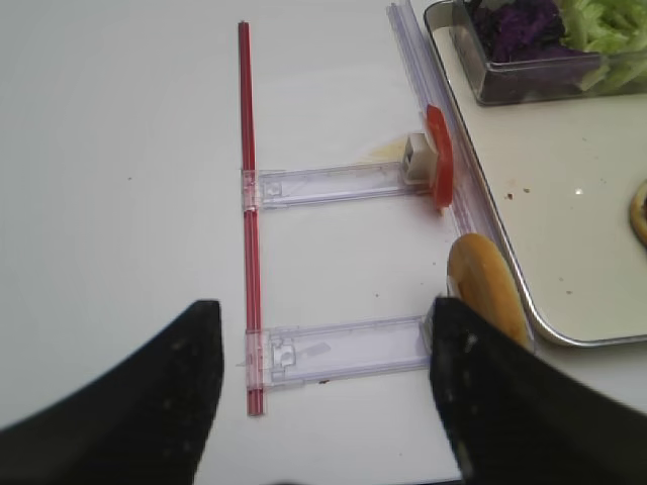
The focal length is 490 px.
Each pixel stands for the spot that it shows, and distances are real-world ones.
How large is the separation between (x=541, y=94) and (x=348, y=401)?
1.056 feet

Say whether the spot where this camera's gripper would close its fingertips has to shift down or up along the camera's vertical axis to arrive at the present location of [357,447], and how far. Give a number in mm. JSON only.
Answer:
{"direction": "down", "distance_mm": 110}

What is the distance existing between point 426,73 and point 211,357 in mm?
431

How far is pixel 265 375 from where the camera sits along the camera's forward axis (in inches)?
12.90

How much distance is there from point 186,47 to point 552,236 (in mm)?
392

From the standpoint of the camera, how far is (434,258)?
1.226 ft

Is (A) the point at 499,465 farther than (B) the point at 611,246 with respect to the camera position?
No

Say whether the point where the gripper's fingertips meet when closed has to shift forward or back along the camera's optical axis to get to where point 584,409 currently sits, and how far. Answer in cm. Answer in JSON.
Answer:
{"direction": "back", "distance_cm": 5.1}

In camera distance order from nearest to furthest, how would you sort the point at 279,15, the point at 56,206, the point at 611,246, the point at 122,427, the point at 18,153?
1. the point at 122,427
2. the point at 611,246
3. the point at 56,206
4. the point at 18,153
5. the point at 279,15

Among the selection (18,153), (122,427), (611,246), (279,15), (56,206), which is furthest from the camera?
(279,15)

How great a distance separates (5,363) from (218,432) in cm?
15.6

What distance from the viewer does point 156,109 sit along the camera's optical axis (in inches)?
18.34

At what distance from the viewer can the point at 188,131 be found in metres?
0.450

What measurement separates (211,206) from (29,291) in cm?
14.4

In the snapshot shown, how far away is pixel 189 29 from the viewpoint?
0.531 metres

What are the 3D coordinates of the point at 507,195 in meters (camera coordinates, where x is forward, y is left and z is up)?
(0.403, -0.149, 0.020)

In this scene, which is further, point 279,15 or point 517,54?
point 279,15

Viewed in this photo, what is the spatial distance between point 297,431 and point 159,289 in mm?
143

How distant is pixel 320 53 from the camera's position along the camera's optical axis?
0.505 m

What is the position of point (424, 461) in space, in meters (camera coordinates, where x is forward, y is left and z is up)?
(0.298, -0.059, -0.144)

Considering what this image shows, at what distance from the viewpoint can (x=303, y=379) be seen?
32.6 cm

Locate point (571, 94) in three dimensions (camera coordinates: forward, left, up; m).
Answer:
(0.455, -0.225, 0.114)

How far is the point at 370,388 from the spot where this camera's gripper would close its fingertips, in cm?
21.9

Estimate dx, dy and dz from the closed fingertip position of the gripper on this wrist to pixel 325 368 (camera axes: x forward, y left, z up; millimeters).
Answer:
(209, 1, -71)

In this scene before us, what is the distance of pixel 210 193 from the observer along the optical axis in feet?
1.348

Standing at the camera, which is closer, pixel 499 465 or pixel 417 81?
pixel 499 465

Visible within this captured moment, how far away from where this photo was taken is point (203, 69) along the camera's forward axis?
496 mm
